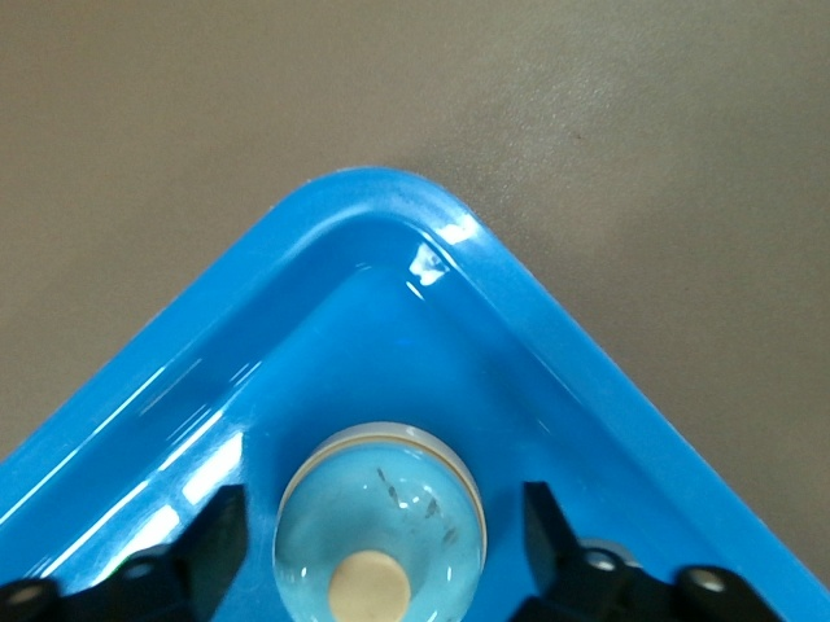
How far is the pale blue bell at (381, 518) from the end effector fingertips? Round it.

The distance from the fingertips to the pale blue bell at (381, 518) is 0.04 meters.

